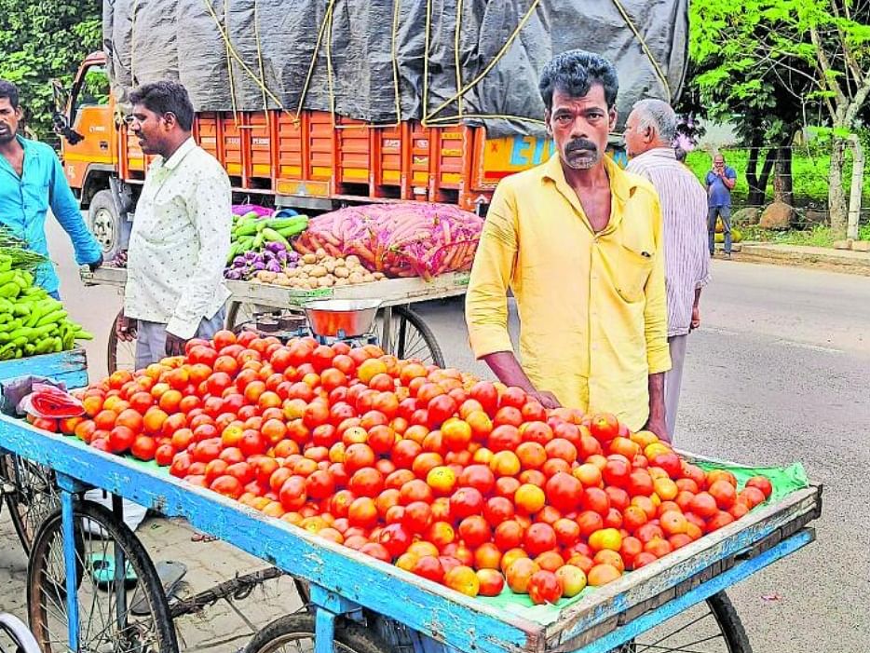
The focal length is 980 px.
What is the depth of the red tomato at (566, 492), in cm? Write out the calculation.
Edges: (564, 472), (564, 513)
Real span ≈ 9.7 cm
Span in the image = 513 - 472 = 41 px
Depth = focal length · real span / span in the image = 980 · 9.7 / 41 = 231.9 cm
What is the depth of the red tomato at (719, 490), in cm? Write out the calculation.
Edges: (721, 470), (721, 508)
Real span ≈ 9.9 cm
Span in the image = 508 - 470 = 38 px
Depth = focal length · real span / span in the image = 980 · 9.9 / 38 = 255.3 cm
